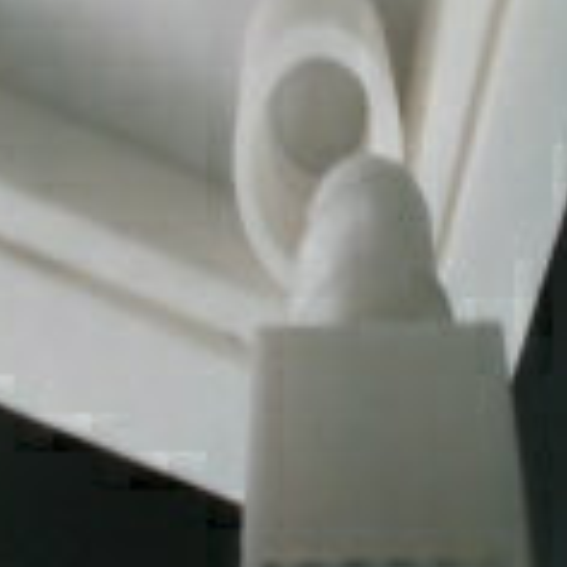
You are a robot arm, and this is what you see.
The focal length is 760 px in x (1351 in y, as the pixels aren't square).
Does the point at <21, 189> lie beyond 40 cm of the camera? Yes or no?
No
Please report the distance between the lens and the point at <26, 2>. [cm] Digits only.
16.6
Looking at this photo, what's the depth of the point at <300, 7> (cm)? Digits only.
14.6
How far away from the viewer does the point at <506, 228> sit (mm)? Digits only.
149
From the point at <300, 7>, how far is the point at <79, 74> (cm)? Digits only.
5.3
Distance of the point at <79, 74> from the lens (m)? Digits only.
0.170
